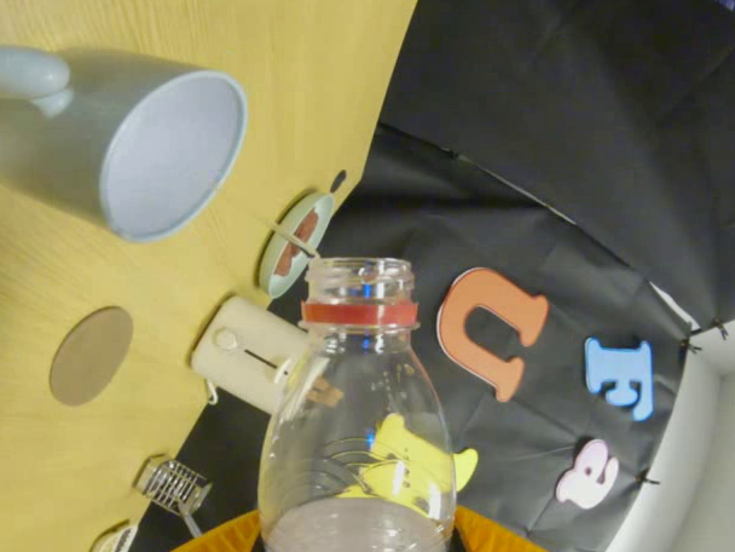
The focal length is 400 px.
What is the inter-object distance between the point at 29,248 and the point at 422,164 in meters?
1.081

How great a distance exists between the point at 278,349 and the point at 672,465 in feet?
7.468

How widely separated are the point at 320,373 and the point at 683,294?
5.532 feet

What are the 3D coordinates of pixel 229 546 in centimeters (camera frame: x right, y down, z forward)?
(-4.3, 9.2, 8.8)

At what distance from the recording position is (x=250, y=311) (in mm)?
515

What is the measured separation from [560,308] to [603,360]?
267 mm

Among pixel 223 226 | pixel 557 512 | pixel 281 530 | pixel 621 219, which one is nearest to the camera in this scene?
pixel 281 530

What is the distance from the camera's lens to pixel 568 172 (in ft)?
3.423

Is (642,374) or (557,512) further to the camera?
(642,374)

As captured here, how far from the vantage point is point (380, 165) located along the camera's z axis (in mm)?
1087

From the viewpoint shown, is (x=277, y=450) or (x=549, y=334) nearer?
(x=277, y=450)

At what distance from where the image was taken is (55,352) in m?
0.225

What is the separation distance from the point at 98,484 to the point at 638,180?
1446 mm

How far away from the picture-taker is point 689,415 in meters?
1.598

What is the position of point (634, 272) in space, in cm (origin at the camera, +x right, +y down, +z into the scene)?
(100.3, -6.7, 126.2)

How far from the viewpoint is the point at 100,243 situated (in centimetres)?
23.7

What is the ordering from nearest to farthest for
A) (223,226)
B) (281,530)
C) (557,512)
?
1. (281,530)
2. (223,226)
3. (557,512)

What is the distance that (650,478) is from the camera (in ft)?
3.419

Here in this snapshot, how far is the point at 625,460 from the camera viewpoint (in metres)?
1.018

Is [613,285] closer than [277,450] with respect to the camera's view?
No

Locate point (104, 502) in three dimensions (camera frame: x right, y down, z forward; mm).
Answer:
(-366, 334, 365)

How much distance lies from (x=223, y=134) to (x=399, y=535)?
154mm

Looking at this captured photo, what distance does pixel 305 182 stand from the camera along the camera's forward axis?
0.585m
